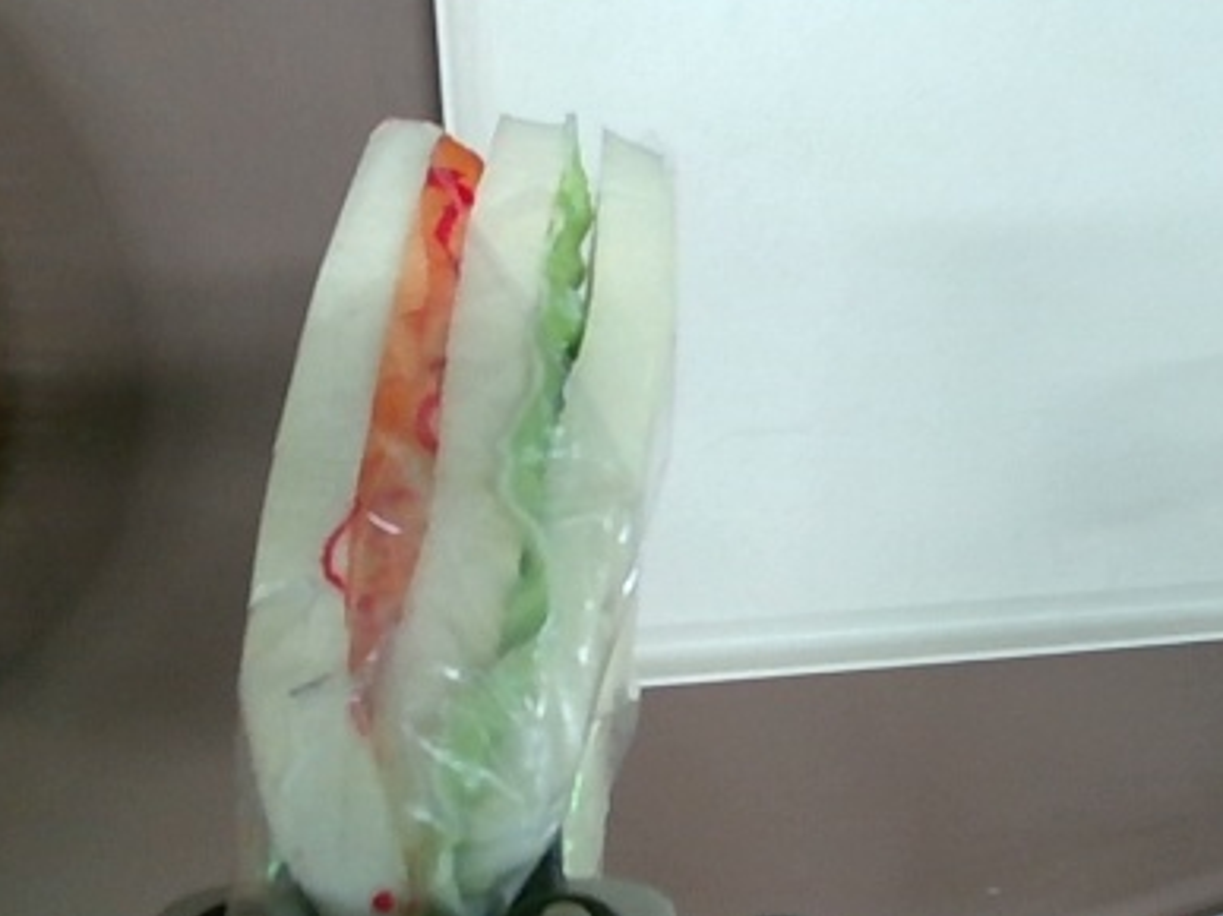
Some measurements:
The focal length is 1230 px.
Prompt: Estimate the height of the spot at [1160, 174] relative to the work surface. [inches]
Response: 0.0in

